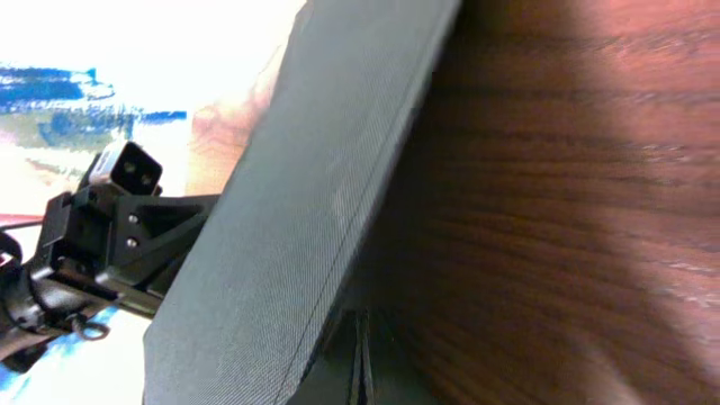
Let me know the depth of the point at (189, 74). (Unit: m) about 0.950 m
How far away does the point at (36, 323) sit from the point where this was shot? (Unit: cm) about 24.6 cm
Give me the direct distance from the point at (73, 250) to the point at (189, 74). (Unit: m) about 0.844 m
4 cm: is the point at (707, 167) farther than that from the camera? yes
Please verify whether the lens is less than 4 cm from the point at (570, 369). no
